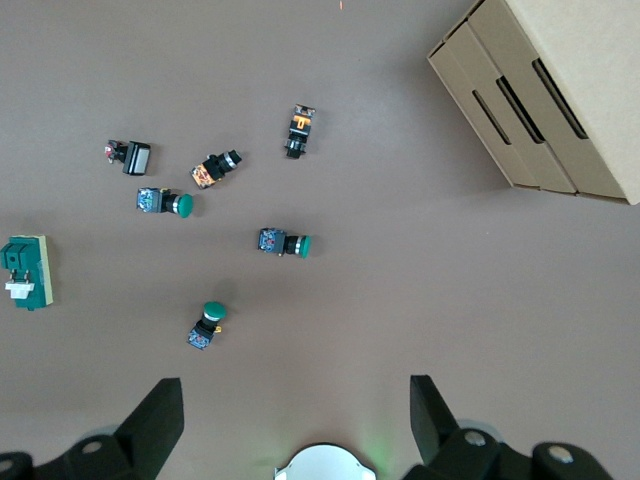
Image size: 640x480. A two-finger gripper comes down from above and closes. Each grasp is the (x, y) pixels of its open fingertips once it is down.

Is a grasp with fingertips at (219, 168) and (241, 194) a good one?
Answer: No

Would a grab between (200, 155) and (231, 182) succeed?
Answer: Yes

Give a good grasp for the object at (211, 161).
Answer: [[207, 151], [230, 181]]

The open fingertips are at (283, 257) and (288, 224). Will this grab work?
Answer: Yes

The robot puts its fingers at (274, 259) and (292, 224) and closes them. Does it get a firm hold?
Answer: Yes

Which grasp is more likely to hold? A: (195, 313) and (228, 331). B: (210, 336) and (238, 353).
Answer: A

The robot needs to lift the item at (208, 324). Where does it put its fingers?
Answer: [[195, 315], [226, 332]]

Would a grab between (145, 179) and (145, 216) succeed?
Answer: Yes

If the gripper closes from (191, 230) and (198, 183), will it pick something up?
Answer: No

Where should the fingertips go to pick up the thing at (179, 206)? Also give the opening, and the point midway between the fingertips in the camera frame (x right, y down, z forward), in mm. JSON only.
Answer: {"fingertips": [[167, 216], [170, 183]], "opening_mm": 54, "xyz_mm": [-247, -66, 620]}

